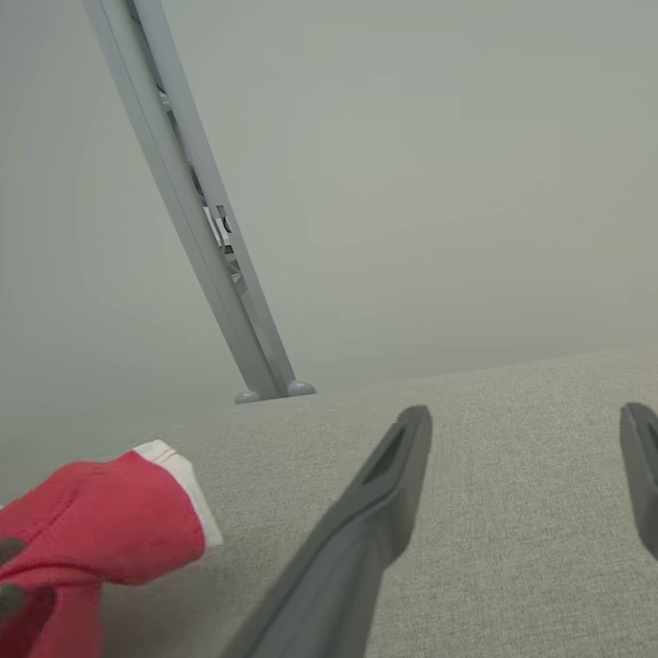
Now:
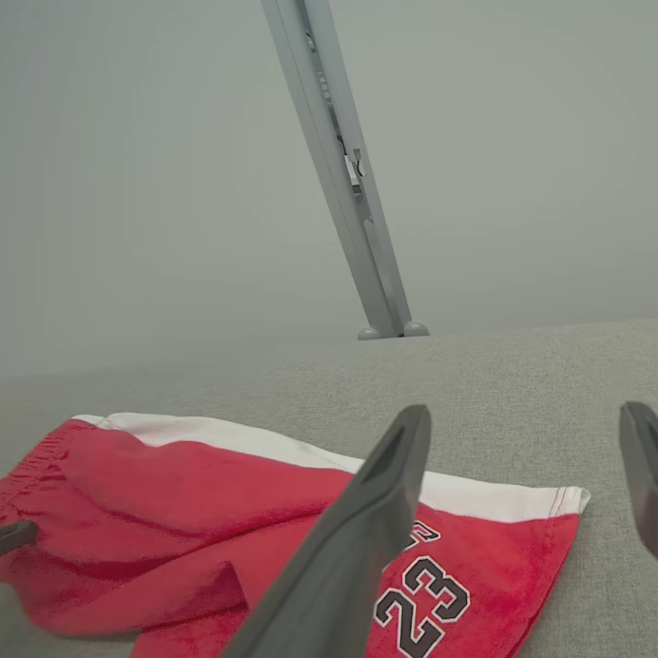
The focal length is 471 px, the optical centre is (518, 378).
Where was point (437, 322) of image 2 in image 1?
[323, 380]
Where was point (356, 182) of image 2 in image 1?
[225, 241]
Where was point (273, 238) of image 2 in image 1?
[128, 301]
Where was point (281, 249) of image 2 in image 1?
[139, 312]
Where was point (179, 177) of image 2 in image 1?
[15, 240]
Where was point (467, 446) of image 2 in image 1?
[309, 521]
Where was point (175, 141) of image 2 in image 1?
[9, 201]
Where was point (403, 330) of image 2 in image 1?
[287, 390]
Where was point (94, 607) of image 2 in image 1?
out of view
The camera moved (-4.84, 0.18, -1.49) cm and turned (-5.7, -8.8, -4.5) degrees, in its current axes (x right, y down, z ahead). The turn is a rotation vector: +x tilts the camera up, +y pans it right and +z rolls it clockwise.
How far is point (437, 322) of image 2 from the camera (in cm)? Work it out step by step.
Same point in image 1: (323, 380)
Lens distortion: small
Without the rotation = (323, 380) rotated by (5.7, 8.8, 4.5) degrees = (405, 322)
Disparity in x = 405 - 437 = -32 px
Pixels from centre = 405 - 518 = -113 px
Depth = (focal length × move right - pixels from centre × move ahead) / disparity = (471 × (-4.84) - (-113) × (-1.49)) / (-32) = (-2279.64 - 168.37) / (-32) = -2448.01 / (-32) = 76.5 cm
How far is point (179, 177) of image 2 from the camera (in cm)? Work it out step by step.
Same point in image 1: (15, 240)
Lens distortion: too large to triangulate
Depth by eye ≈ 63.9 cm
